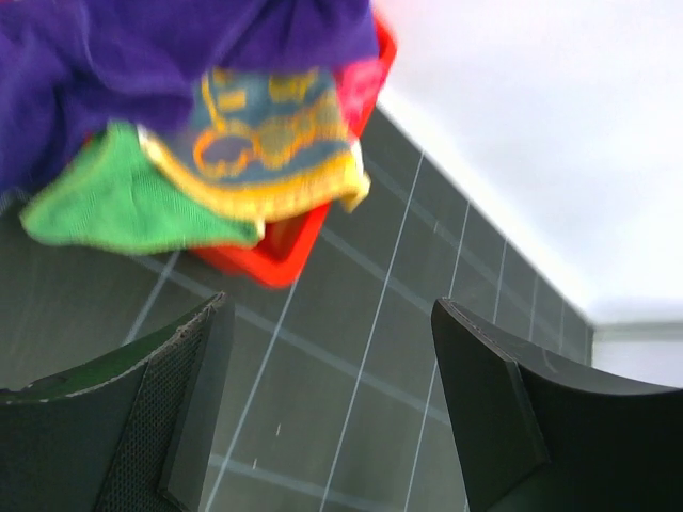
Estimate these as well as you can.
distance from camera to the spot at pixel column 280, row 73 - 11 in
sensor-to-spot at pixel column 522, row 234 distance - 26 in
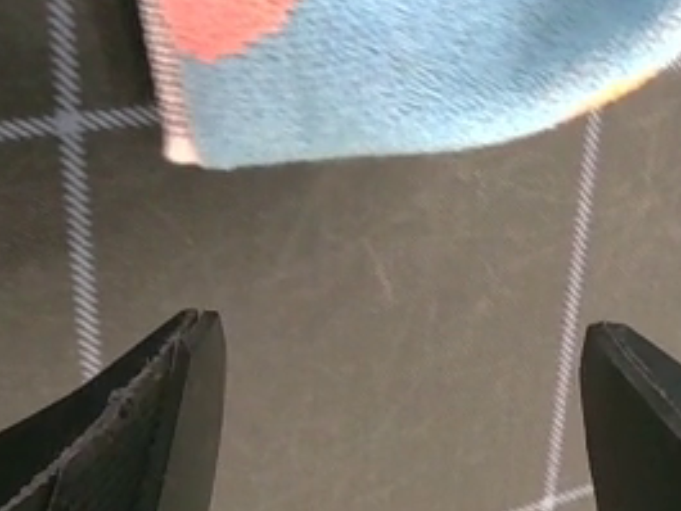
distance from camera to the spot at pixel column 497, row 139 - 7 in
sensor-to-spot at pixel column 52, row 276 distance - 7 in
